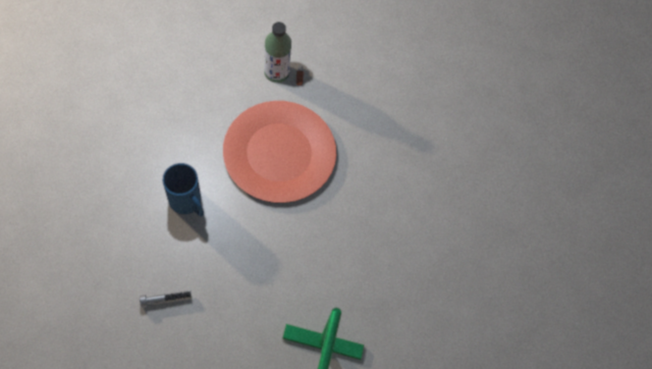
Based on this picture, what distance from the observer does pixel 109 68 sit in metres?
1.610

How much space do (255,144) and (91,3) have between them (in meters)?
0.549

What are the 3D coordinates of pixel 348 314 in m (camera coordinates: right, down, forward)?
(0.044, 0.263, 1.432)

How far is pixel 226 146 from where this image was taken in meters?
1.541

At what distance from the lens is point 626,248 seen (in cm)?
154.9

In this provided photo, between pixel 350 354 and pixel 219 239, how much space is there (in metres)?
0.355

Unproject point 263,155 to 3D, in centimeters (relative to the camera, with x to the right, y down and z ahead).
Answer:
(-13.8, -6.4, 155.3)

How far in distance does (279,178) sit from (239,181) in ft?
0.290

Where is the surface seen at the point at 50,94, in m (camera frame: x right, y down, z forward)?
(-0.621, -0.203, 1.568)

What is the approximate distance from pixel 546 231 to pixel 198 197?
748 millimetres

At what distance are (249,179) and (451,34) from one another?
0.625m

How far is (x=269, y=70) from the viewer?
62.79 inches

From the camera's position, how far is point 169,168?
1409 mm

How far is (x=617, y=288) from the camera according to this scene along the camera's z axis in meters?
1.511

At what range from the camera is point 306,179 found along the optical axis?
153.3cm

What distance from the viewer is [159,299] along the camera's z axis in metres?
1.388

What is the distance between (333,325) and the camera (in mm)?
1159
